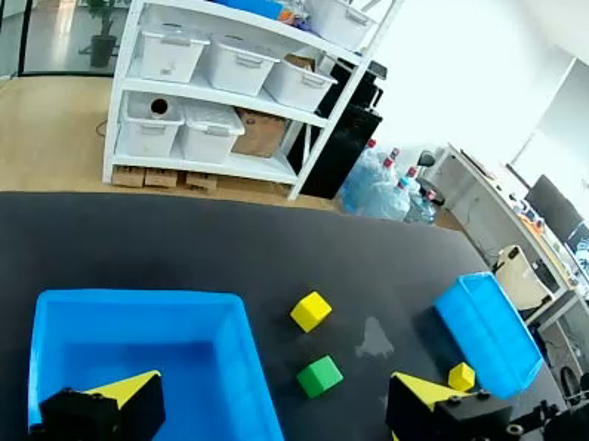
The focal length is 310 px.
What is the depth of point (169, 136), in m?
1.34
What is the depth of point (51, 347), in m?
0.19
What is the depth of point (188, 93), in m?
1.19
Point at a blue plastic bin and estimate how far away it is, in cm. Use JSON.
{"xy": [486, 324], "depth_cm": 40.6}
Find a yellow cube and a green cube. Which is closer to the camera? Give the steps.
Yellow cube: pixel (311, 310), depth ≈ 34.8 cm
Green cube: pixel (321, 375), depth ≈ 29.4 cm
Compare the depths: 29.4 < 34.8
Closer to the camera: green cube
